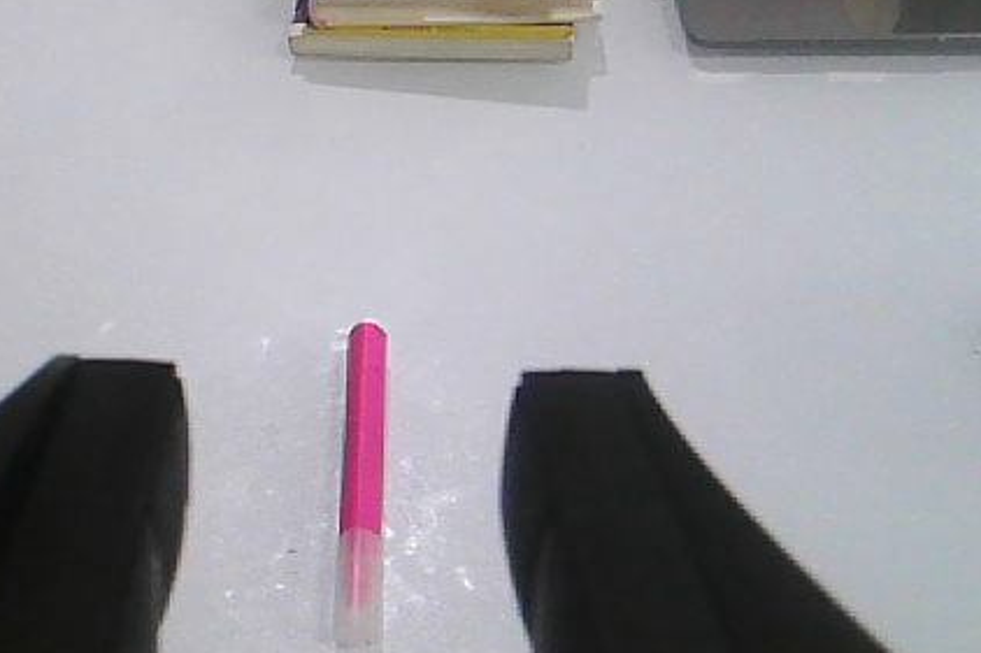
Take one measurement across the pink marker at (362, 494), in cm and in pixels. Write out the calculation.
Real size ≈ 12.5 cm
Endpoints: (357, 645), (368, 322)
Size in the image = √((368 - 357)² + (645 - 322)²) = 323 px
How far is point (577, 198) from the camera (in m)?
0.54
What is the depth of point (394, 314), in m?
0.49
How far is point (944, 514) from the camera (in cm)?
40.9
